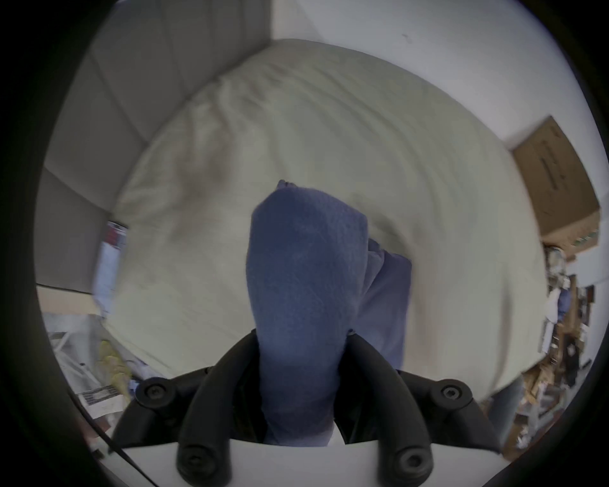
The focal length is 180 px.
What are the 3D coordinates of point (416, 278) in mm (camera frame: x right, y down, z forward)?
(159, 50, 222)

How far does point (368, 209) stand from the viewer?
24.2cm

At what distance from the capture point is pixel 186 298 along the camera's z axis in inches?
7.49

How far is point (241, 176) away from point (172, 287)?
18.0 centimetres

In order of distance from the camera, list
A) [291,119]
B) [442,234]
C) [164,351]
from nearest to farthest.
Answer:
[164,351] < [442,234] < [291,119]

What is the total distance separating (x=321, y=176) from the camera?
0.25 m

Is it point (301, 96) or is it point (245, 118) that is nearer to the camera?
point (245, 118)

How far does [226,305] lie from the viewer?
0.19 m

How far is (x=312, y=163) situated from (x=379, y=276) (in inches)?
7.25

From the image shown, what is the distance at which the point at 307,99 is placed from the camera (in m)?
0.30

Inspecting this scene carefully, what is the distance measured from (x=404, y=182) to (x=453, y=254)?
15.1 centimetres

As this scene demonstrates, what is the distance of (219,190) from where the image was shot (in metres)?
0.23

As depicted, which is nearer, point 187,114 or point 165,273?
point 165,273

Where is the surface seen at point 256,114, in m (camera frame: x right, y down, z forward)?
(-0.089, -0.239, 0.273)

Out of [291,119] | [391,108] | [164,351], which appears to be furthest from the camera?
[391,108]

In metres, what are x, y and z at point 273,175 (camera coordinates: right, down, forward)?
(-0.044, -0.096, 0.241)

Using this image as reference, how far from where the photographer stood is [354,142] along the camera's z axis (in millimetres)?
274

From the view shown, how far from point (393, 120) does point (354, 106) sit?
0.300 feet

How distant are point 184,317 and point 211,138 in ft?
0.94

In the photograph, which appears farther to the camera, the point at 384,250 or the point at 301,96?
the point at 301,96

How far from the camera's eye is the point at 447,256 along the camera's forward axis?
0.779 feet

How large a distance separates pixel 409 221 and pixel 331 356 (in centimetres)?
24.2

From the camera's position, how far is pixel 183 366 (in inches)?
6.57
